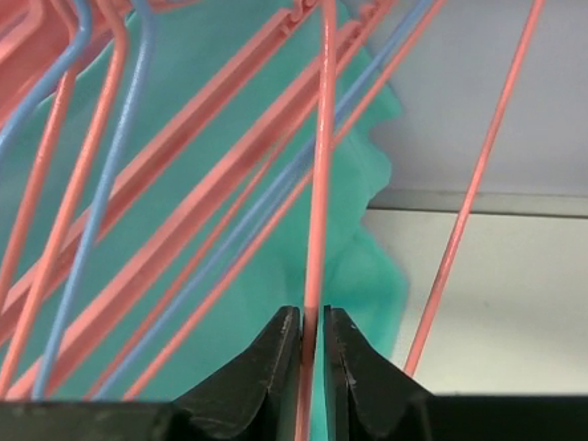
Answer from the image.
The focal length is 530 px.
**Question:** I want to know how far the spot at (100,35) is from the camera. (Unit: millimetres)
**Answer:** 153

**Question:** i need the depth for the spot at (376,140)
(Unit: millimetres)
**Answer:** 485

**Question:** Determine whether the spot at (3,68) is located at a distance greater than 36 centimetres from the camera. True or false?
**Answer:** False.

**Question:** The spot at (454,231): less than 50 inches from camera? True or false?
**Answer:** True.

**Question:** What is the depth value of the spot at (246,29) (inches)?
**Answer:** 11.4

